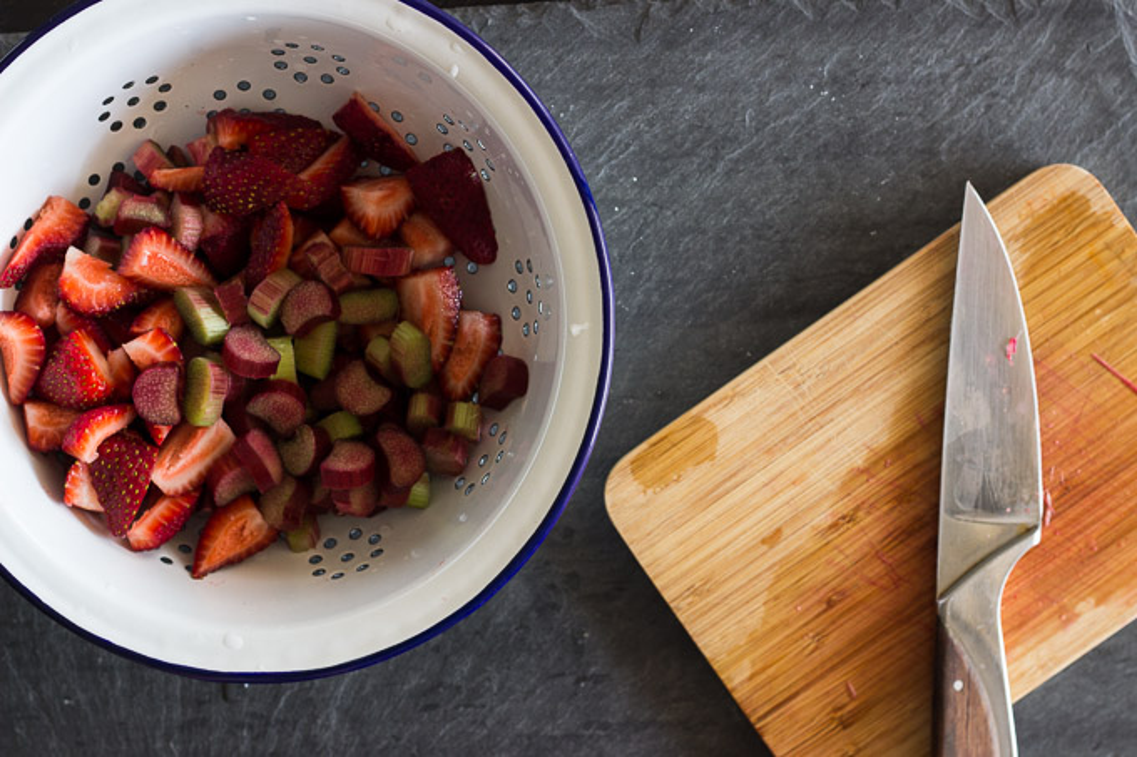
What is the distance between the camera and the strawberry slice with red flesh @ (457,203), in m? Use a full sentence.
Measured from the camera, the strawberry slice with red flesh @ (457,203) is 0.436 m away.
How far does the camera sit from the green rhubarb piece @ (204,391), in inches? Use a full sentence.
Looking through the camera, the green rhubarb piece @ (204,391) is about 16.6 in away.
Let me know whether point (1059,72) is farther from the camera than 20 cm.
Yes
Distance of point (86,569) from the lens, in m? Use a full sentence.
In camera coordinates, point (86,569) has a depth of 0.403 m.
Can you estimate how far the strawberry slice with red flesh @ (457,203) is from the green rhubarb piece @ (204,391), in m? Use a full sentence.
The Euclidean distance from the green rhubarb piece @ (204,391) to the strawberry slice with red flesh @ (457,203) measures 0.105 m.
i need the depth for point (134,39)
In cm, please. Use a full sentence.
Point (134,39) has a depth from the camera of 39.7 cm.
